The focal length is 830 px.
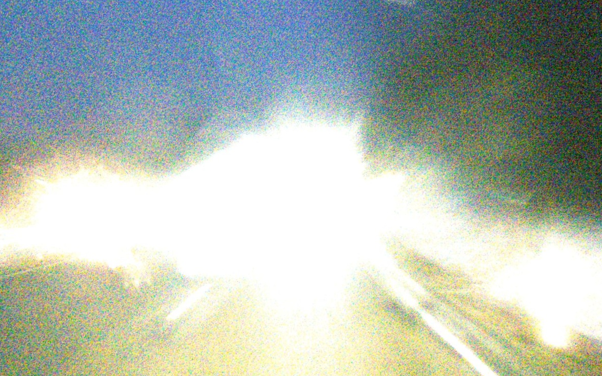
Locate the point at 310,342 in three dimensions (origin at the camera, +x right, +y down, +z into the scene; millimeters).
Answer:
(103, 1582, 8851)

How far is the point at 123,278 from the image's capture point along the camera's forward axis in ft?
49.4

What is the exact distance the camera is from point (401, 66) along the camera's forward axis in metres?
43.5

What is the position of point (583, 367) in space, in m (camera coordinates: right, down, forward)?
(2.52, 1.53, 7.32)

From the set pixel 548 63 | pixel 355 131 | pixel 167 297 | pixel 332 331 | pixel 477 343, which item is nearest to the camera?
pixel 477 343

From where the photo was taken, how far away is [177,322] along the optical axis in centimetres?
1034

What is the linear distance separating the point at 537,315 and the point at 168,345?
3.95 meters

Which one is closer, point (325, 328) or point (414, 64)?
point (325, 328)

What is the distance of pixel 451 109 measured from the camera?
1576 inches

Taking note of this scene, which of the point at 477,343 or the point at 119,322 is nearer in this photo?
the point at 477,343

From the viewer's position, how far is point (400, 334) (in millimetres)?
9500

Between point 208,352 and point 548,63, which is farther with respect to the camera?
point 548,63

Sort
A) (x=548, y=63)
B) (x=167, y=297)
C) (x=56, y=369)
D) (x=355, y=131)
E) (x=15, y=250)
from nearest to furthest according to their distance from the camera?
1. (x=56, y=369)
2. (x=167, y=297)
3. (x=15, y=250)
4. (x=548, y=63)
5. (x=355, y=131)

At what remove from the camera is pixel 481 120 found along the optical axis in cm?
2989

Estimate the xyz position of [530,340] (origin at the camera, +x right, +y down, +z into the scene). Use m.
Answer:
(2.51, 1.59, 8.98)

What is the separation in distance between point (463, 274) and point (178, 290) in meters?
5.35

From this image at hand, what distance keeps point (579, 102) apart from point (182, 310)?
12645 mm

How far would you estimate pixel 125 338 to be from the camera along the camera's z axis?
8.91m

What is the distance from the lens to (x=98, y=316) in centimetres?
1046

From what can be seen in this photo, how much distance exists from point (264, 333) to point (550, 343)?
311 centimetres

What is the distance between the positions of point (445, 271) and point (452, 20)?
16033 millimetres

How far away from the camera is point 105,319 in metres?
10.2

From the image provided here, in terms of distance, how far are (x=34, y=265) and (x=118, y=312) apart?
293 inches
